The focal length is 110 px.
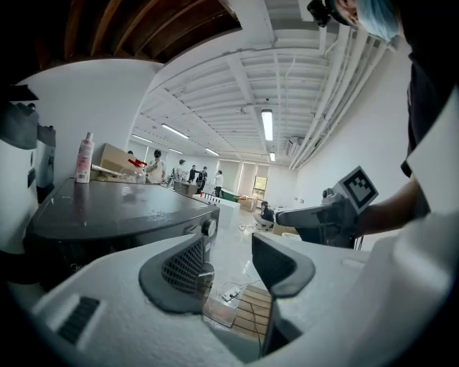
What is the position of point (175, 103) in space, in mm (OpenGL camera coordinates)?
(-1355, 1941, -2165)

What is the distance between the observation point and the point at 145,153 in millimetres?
4504

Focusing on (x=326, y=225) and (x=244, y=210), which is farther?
(x=244, y=210)

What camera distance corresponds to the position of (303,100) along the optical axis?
1457 millimetres

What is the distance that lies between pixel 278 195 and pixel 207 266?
482.5 cm

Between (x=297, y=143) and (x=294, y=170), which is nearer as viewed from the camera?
(x=297, y=143)

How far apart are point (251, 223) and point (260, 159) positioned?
2.81 metres

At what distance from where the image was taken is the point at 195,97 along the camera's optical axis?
2.02 meters

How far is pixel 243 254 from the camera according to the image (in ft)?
5.96

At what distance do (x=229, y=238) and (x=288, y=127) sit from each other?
314.7 centimetres

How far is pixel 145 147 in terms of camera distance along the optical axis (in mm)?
4496

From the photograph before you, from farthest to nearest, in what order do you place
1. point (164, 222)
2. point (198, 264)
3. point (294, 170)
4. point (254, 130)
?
point (294, 170), point (254, 130), point (164, 222), point (198, 264)

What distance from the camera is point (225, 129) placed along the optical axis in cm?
336.4

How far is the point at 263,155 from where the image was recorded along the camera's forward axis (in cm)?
473.2

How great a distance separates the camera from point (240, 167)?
4872 millimetres

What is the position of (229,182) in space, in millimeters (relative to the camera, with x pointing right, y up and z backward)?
(-18, -22, -4938)

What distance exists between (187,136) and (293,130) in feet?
12.84

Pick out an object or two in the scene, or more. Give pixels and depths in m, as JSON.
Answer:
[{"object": "dial", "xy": [208, 226], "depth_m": 0.382}]
